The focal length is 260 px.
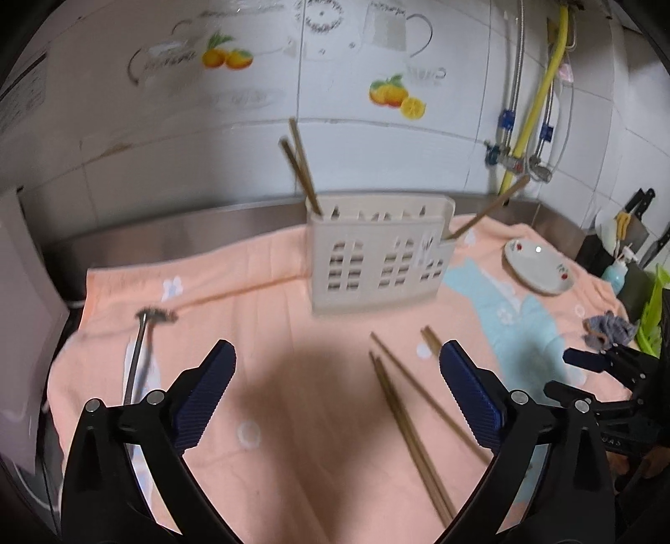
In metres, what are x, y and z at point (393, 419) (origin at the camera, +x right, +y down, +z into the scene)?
(0.055, 0.149, 0.221)

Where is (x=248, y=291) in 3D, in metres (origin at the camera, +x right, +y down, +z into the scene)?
(-0.125, 0.030, 0.349)

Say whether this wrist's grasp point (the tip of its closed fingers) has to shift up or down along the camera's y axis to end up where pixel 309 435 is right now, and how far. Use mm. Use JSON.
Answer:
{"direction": "down", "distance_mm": 119}

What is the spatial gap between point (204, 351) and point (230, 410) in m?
0.082

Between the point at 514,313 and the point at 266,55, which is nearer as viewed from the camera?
the point at 266,55

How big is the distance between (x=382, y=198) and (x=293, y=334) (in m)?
0.197

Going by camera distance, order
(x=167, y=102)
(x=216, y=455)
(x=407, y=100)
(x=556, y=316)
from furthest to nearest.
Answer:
1. (x=556, y=316)
2. (x=407, y=100)
3. (x=167, y=102)
4. (x=216, y=455)

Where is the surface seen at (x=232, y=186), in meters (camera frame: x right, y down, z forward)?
(-0.145, -0.116, 0.321)

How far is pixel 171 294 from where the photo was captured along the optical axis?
315 mm

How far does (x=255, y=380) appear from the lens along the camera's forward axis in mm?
245

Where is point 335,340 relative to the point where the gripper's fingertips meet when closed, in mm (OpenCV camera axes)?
(-2, 49, 169)

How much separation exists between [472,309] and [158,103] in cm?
53.0

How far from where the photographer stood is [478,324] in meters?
0.332

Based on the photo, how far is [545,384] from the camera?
0.783 ft

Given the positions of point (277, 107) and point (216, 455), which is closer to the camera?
point (216, 455)

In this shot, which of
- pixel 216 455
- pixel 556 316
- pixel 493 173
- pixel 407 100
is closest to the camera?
pixel 216 455

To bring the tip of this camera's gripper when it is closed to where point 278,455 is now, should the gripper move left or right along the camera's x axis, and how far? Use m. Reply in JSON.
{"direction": "left", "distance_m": 0.053}

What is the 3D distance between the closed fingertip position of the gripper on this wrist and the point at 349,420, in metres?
0.143

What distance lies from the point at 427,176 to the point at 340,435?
407mm

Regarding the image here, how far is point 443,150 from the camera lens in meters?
0.385

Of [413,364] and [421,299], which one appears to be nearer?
[413,364]

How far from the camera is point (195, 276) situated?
0.329m

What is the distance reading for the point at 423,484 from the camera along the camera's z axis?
0.538ft

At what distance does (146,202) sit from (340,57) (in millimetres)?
332

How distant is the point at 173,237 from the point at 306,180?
225 millimetres

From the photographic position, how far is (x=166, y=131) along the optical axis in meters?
0.240

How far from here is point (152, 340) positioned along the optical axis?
251mm
